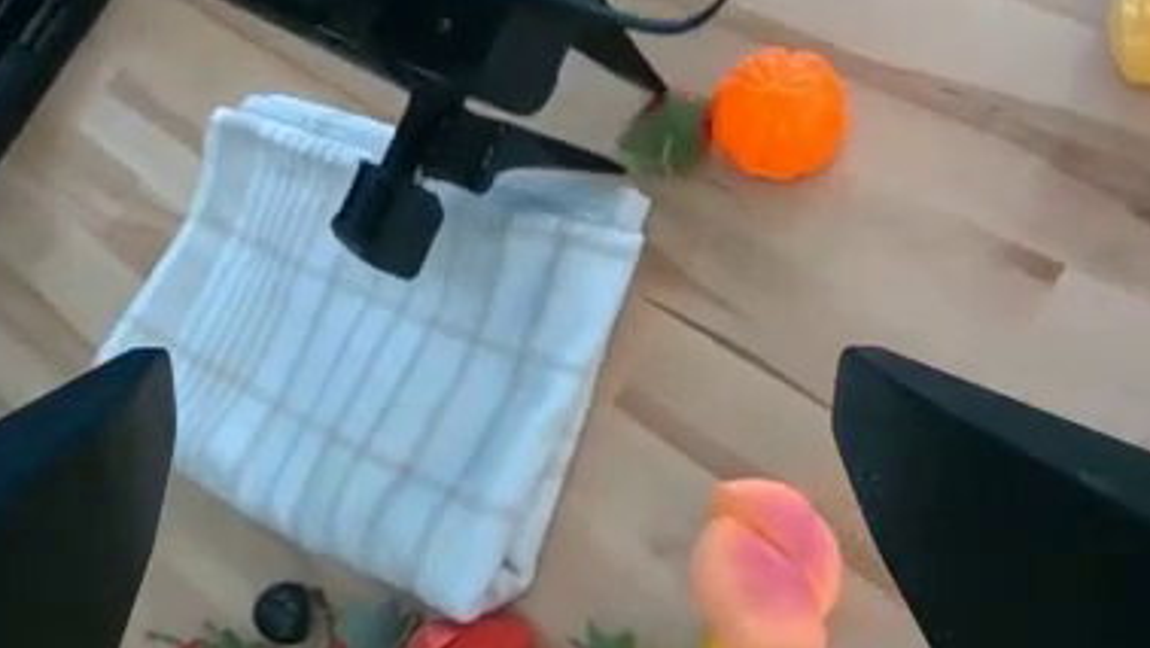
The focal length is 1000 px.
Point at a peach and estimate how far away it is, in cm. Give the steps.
Position in the image: (765, 549)
Edges: (692, 557), (837, 593)
Size in pixels = √((837 - 692)² + (593 - 557)²) = 149 px
Actual size ≈ 4.7 cm
Depth = focal length × actual size / size in pixels = 1000 × 4.7 / 149 = 31.5 cm
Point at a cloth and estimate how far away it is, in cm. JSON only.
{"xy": [378, 393], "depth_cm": 41.9}
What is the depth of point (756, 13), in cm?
43.2
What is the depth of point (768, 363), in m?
0.38
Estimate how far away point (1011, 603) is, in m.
0.08
